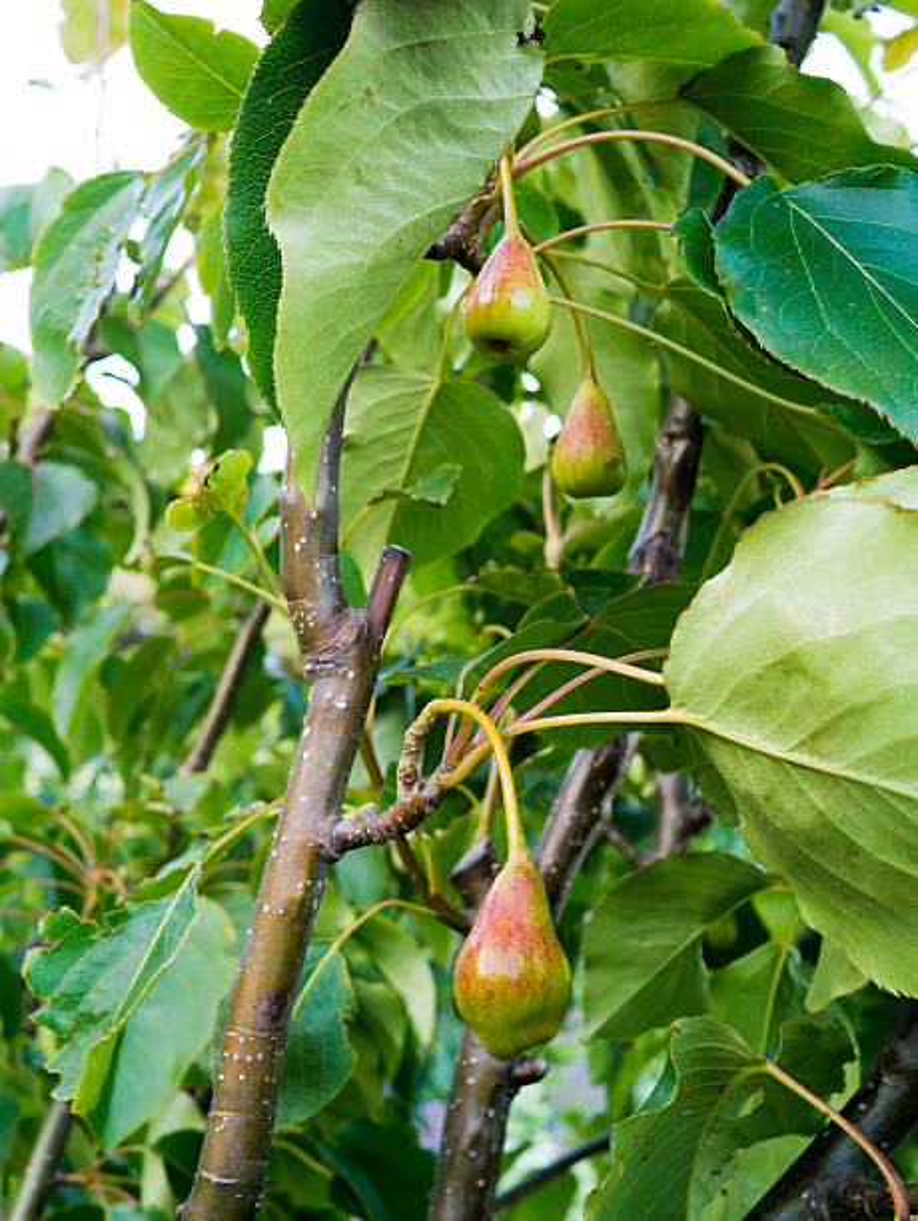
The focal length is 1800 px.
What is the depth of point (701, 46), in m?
0.383
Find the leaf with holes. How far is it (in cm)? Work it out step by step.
Pixel: (424, 463)
Edges: (364, 563), (471, 382)
Size in the image = sqrt((471 - 364)^2 + (563 - 382)^2) = 210 px
True size ≈ 5.8 cm
Depth = focal length * true size / size in the image = 1800 * 5.8 / 210 = 49.7 cm
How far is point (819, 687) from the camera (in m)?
0.317
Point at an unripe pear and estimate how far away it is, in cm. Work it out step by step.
Pixel: (513, 964)
Edges: (509, 1058), (517, 852)
Size in the image = sqrt((517 - 509)^2 + (1058 - 852)^2) = 206 px
True size ≈ 3.7 cm
Depth = focal length * true size / size in the image = 1800 * 3.7 / 206 = 32.3 cm
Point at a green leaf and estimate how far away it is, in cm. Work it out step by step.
Pixel: (102, 982)
Edges: (54, 1096), (194, 868)
Size in the image = sqrt((194 - 54)^2 + (1096 - 868)^2) = 268 px
True size ≈ 5.9 cm
Depth = focal length * true size / size in the image = 1800 * 5.9 / 268 = 39.6 cm
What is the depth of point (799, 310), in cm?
33.2
